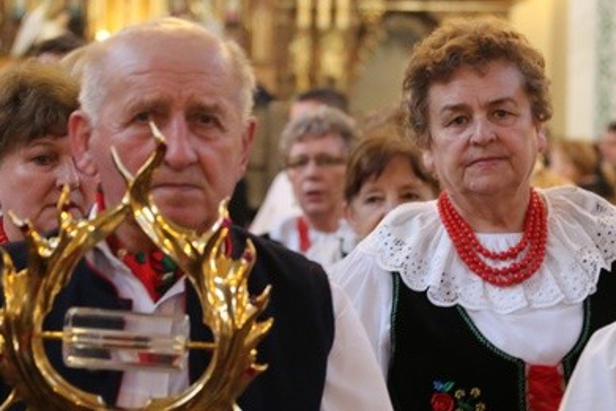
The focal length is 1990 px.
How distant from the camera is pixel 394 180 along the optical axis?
468cm

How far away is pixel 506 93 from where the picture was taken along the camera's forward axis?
3.63m

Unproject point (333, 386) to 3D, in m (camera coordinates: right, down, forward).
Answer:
(0.03, 0.25, 2.72)

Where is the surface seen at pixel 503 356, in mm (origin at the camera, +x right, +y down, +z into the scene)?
(345, 267, 3515)

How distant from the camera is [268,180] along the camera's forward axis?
37.8ft

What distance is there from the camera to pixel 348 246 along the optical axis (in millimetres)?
5604

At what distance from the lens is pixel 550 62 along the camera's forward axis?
16.4 meters

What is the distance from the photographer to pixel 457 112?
3638 millimetres

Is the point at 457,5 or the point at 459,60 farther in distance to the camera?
the point at 457,5

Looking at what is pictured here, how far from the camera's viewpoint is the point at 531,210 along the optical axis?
3.76 metres

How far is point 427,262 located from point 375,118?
1813 millimetres

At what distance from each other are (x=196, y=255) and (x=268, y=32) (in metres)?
13.2

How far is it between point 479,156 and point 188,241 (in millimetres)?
1363

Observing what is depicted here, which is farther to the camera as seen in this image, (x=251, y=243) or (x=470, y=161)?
(x=470, y=161)

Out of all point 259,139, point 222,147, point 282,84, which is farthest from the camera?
point 282,84

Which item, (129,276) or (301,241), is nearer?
(129,276)

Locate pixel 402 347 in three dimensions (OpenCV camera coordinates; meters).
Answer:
(0.17, 0.26, 3.58)

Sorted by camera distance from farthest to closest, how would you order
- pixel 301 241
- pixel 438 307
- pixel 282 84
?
1. pixel 282 84
2. pixel 301 241
3. pixel 438 307

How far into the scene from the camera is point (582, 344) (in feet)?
11.7

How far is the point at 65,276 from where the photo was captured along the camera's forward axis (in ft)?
7.57

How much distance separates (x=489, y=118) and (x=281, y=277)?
0.98m

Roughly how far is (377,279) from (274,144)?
25.2ft

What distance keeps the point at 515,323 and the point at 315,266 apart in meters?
0.89
